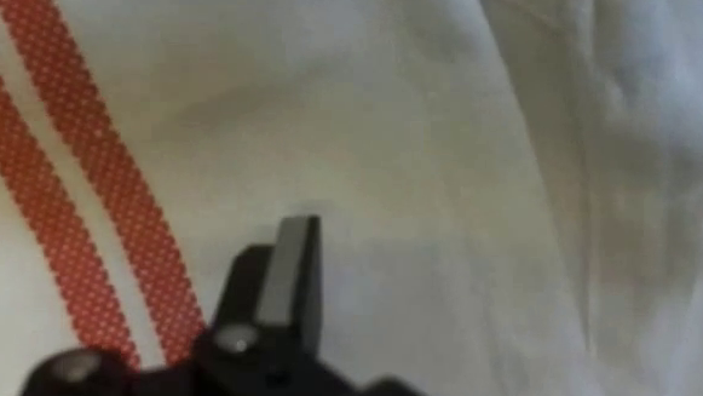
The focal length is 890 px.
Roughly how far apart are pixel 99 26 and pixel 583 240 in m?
0.094

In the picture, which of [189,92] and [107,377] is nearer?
[107,377]

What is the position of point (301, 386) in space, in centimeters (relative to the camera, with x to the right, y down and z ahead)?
(-0.6, 2.3, 10.8)

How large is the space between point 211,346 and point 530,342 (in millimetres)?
68

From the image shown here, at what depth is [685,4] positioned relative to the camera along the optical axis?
0.477 ft

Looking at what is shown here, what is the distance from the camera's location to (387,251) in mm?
163

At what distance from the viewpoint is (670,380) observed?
16.5 cm

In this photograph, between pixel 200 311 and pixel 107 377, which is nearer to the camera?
pixel 107 377

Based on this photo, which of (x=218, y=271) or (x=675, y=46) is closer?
(x=675, y=46)

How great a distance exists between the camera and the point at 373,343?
0.550 ft

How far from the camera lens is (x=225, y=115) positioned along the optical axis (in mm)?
163

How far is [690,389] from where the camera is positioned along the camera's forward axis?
16.6 cm

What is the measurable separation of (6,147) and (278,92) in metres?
0.054

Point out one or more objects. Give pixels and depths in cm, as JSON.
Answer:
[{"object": "towel", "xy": [200, 28], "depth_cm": 15.4}]

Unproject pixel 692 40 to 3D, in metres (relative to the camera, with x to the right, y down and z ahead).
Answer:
(0.058, -0.027, 0.147)

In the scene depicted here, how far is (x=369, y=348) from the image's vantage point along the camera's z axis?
16.8 centimetres

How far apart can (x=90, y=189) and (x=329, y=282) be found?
0.160ft

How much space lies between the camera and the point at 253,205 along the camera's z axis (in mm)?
168
